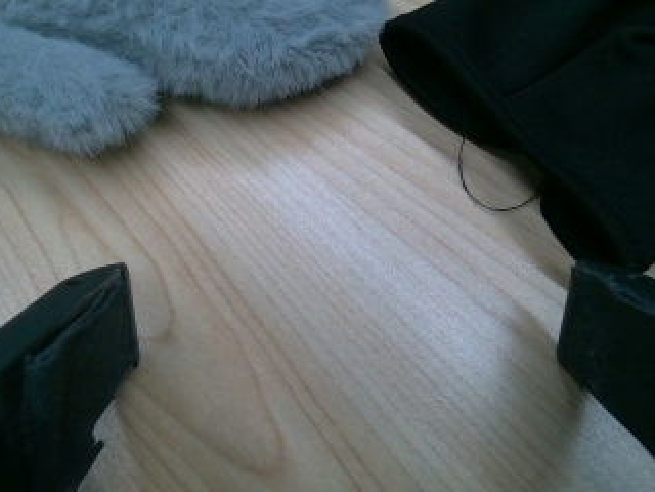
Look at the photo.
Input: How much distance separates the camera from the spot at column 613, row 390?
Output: Somewhere near 3.0 inches.
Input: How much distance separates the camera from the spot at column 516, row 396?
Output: Somewhere near 3.8 inches.
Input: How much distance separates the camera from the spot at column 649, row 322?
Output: Somewhere near 2.7 inches.
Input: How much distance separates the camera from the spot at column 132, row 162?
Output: Somewhere near 4.6 inches.
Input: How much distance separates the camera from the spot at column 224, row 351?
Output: Somewhere near 3.8 inches.
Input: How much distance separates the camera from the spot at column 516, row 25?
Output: Somewhere near 5.0 inches.
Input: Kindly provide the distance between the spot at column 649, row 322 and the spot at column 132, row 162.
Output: Just about 4.6 inches.
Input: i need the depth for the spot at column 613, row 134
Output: It's 4.5 inches away.
